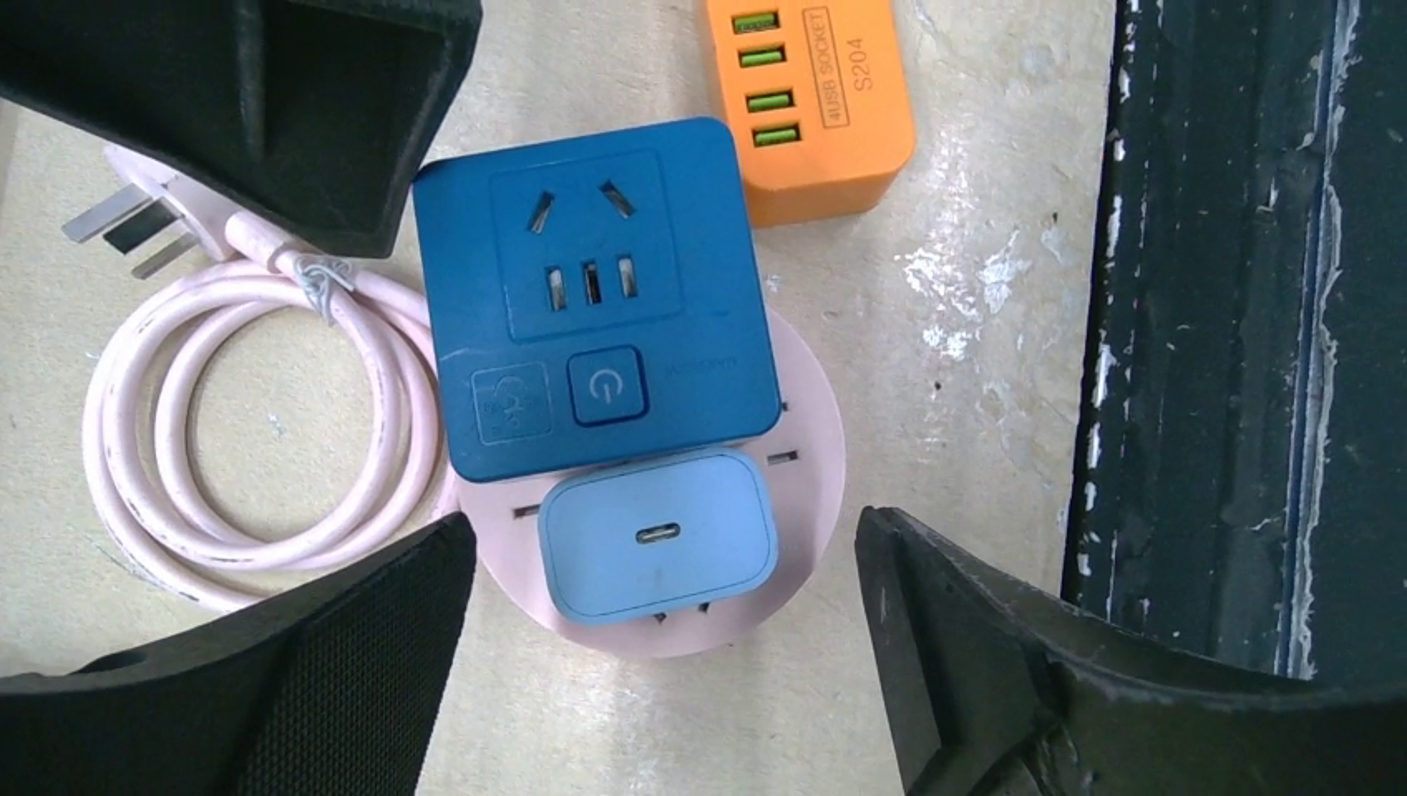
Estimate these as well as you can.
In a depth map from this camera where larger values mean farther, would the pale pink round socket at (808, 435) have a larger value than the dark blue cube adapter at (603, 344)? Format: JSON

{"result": "yes"}

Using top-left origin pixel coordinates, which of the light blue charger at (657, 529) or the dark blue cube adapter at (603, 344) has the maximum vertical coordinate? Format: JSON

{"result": "the light blue charger"}

